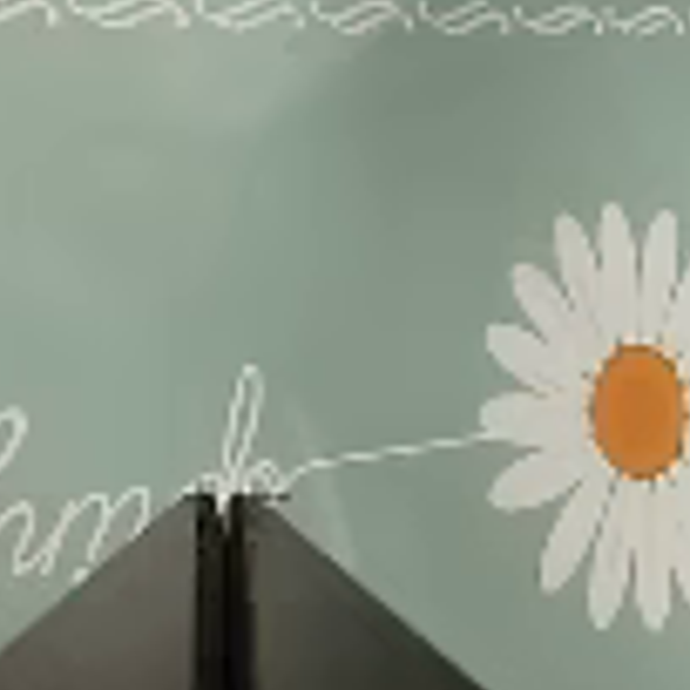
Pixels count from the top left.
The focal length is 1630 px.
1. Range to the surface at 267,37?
From the viewpoint of this photo, the surface at 267,37 is 16.1 inches away.
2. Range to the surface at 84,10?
From the viewpoint of this photo, the surface at 84,10 is 14.9 inches away.
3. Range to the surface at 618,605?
From the viewpoint of this photo, the surface at 618,605 is 18.3 inches away.
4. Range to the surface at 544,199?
From the viewpoint of this photo, the surface at 544,199 is 18.1 inches away.
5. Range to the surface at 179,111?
From the viewpoint of this photo, the surface at 179,111 is 15.4 inches away.
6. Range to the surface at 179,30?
From the viewpoint of this photo, the surface at 179,30 is 15.5 inches away.
